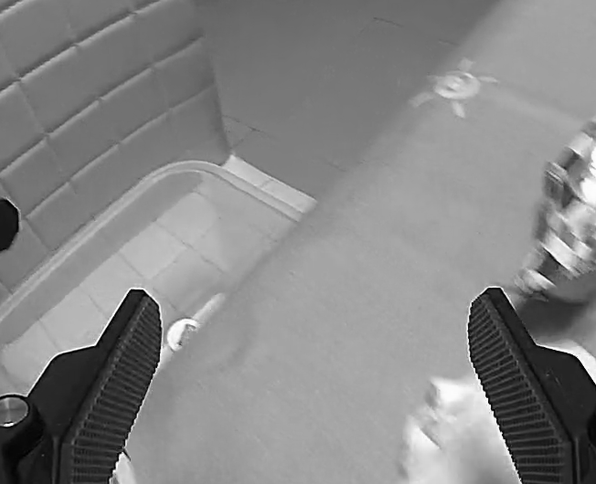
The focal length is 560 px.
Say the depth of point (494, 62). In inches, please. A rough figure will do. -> 12 in
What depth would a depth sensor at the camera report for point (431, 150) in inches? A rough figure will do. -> 10 in
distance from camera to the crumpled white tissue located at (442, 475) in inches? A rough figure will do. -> 6 in
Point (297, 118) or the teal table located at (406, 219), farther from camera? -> point (297, 118)
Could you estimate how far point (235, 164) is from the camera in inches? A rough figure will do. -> 28 in
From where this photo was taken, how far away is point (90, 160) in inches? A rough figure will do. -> 21 in
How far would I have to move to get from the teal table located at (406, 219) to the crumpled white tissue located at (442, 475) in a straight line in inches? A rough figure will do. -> 5 in
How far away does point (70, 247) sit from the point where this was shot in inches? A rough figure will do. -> 17 in
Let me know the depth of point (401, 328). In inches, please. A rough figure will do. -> 8 in
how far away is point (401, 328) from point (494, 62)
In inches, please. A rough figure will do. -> 7 in
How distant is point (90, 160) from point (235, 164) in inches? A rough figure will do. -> 8 in
